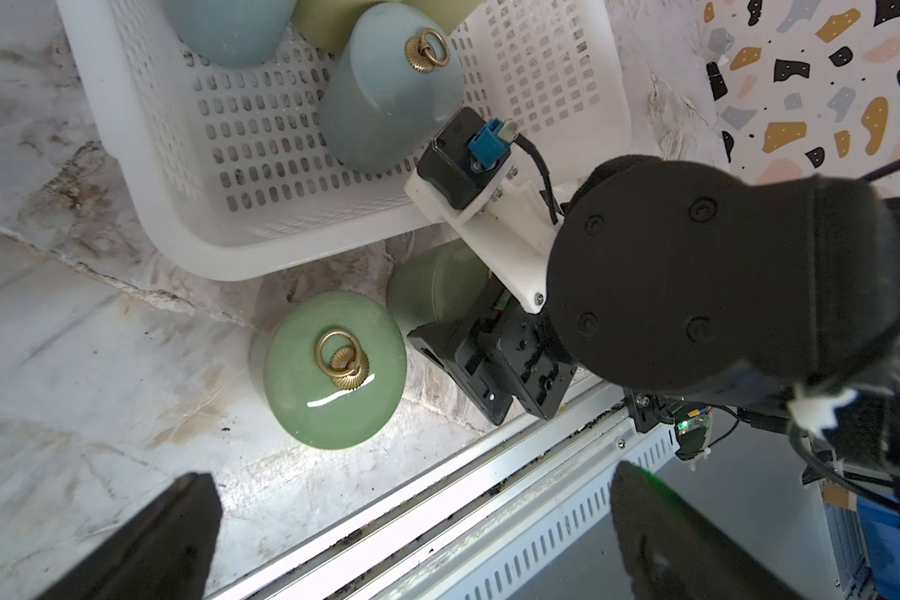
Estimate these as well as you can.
how far should the hand go to the side and up or down to be in front of the pale blue tea canister located at (391, 98)
Give it in cm.
Left by 1.4 cm; up by 5.6 cm
How distant is the white lattice basket located at (248, 203) from the gripper fingertips (cm)?
23.8 cm
How much farther forward along the gripper's pointing direction is the pale blue tea canister located at (391, 98) than the fingertips (cm)?
19.4 cm
